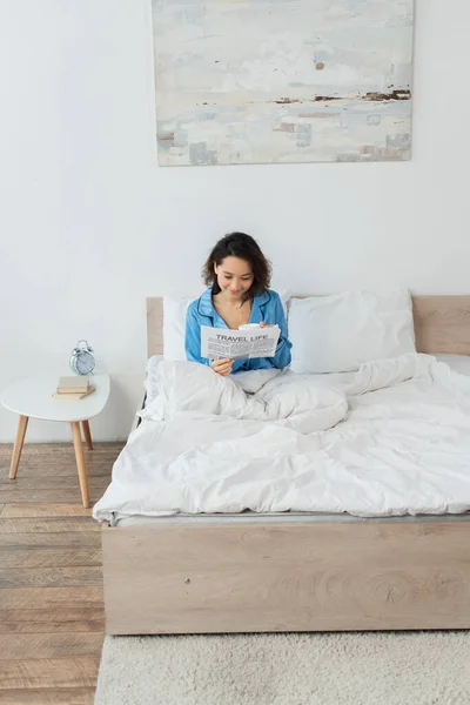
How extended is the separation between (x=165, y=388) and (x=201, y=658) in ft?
2.86

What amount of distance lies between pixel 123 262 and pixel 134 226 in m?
0.16

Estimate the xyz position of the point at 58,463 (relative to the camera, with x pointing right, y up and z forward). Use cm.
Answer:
(-71, -45, 321)

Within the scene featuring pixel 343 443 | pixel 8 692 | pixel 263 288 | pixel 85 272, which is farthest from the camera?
pixel 85 272

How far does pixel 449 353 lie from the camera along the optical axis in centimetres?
329

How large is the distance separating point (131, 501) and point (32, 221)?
1.67 meters

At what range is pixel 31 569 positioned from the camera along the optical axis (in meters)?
2.38

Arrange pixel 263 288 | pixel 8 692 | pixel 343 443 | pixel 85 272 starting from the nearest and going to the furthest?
1. pixel 8 692
2. pixel 343 443
3. pixel 263 288
4. pixel 85 272

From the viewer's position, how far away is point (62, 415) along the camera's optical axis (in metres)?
2.79

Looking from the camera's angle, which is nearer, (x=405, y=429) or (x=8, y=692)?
(x=8, y=692)

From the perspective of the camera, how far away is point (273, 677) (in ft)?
6.05

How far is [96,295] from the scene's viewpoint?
10.8ft

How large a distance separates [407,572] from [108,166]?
2013 millimetres

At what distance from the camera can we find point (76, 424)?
2.86 metres

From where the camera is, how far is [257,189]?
321cm

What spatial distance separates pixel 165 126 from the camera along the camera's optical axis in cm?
314

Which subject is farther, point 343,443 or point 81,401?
point 81,401

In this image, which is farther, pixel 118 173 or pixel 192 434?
pixel 118 173

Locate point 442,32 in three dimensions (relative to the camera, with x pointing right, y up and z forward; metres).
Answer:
(0.80, 1.24, 3.08)

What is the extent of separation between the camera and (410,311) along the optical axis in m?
3.20

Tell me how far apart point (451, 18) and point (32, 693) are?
8.98 ft

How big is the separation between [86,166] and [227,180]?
57 cm

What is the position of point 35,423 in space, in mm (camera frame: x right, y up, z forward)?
(-855, -305, 3428)
